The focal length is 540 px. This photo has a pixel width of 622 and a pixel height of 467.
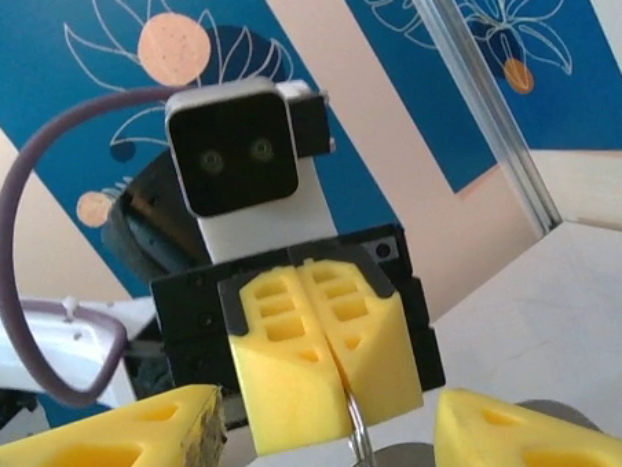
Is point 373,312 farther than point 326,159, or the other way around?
point 326,159

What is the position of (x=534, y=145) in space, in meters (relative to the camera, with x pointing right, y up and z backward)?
(0.370, 0.146, -0.881)

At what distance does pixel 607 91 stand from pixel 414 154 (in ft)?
1.00

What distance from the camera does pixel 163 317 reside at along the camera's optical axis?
0.19m

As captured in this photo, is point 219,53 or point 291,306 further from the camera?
point 219,53

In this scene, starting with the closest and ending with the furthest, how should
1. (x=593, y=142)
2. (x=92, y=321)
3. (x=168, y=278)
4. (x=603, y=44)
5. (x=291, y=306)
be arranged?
(x=291, y=306) → (x=168, y=278) → (x=92, y=321) → (x=603, y=44) → (x=593, y=142)

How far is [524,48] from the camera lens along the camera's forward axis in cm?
75.7

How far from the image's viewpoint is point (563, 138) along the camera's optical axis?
2.648ft

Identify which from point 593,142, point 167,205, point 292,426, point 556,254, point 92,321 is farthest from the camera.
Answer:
point 556,254

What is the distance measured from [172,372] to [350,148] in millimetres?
697

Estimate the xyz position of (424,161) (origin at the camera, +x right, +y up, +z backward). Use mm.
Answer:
(189, 119, -895)

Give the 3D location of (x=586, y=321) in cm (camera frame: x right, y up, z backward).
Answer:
(34.5, -11.0, -66.9)

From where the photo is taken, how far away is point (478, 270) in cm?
95.2

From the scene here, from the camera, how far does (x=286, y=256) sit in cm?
20.1

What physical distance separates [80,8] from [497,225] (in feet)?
2.43

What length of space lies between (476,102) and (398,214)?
8.94 inches

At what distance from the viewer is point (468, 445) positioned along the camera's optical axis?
7.4cm

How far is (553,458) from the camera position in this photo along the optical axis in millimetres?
71

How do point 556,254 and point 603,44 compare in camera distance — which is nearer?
point 603,44

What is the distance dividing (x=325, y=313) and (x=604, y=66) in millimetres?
654

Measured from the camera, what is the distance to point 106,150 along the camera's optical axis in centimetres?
77.0

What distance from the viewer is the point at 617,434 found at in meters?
0.51

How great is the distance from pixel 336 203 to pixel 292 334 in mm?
720
